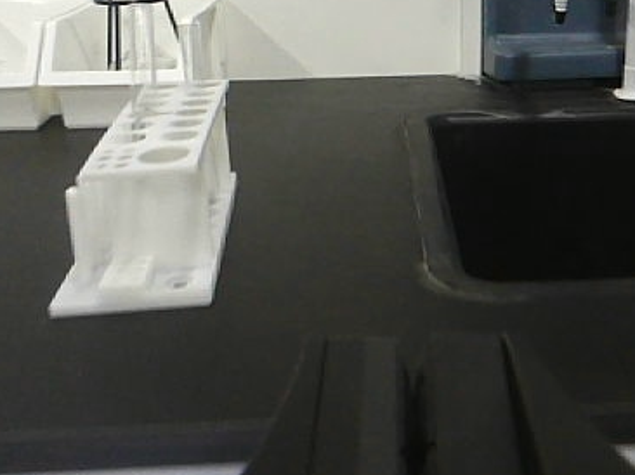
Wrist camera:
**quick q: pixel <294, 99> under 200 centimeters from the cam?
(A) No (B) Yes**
(B)

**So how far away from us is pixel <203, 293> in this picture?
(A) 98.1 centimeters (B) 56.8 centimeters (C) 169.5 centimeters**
(B)

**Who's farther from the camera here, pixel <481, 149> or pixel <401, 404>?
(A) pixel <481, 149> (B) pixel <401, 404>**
(A)

